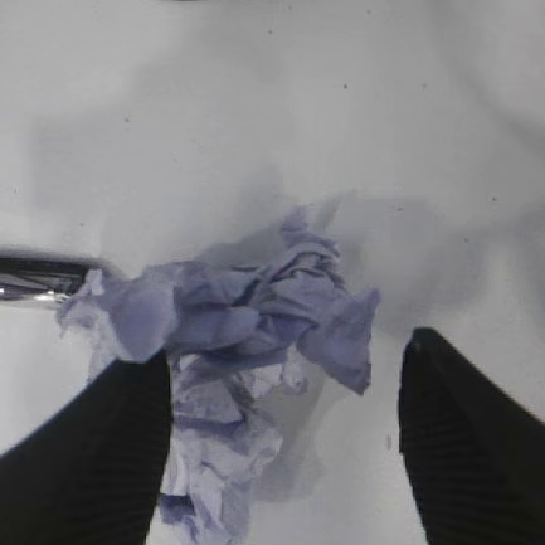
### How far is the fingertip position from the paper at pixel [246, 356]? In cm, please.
1.9 centimetres

